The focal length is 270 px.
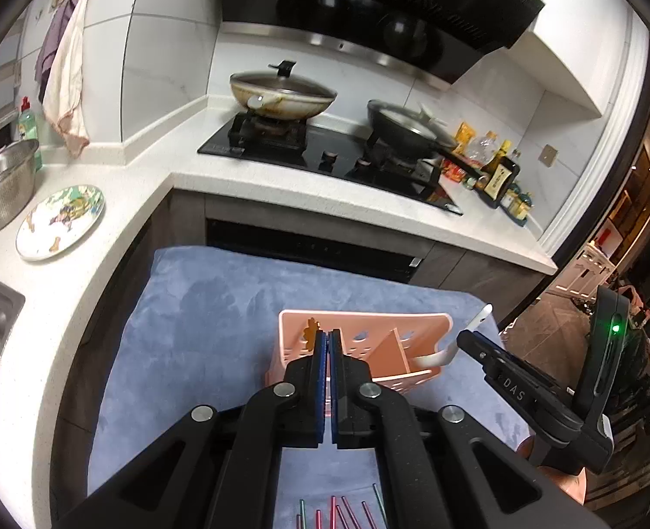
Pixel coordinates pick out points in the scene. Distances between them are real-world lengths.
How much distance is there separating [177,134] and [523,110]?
4.767 ft

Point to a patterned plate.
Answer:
(61, 221)

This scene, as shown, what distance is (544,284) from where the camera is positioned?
2.835 feet

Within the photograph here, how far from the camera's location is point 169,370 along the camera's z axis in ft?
0.911

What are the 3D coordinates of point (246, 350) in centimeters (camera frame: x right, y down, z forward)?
(-10.6, 11.5, 33.4)

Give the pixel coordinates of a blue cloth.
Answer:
[197, 325]

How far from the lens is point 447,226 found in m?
0.642

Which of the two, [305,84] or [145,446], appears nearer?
[145,446]

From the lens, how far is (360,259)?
27.93 inches

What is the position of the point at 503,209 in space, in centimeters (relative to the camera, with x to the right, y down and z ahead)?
(78.6, -24.3, 96.4)

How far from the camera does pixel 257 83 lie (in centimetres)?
56.9

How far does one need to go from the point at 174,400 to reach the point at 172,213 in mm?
461

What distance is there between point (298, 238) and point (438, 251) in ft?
1.269

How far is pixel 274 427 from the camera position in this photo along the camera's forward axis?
0.063m

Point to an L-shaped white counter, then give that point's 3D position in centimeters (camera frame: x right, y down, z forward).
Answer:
(284, 195), at (-8.6, -14.6, 54.7)

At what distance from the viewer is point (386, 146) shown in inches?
31.56

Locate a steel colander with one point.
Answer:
(7, 182)

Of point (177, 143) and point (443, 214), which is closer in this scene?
point (177, 143)

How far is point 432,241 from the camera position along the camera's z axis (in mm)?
673

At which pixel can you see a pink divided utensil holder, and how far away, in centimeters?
(397,351), 26.8 centimeters

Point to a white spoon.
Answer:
[477, 320]

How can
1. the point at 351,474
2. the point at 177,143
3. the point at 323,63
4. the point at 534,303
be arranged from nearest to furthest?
the point at 351,474
the point at 177,143
the point at 323,63
the point at 534,303

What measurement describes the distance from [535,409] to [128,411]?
39.3cm
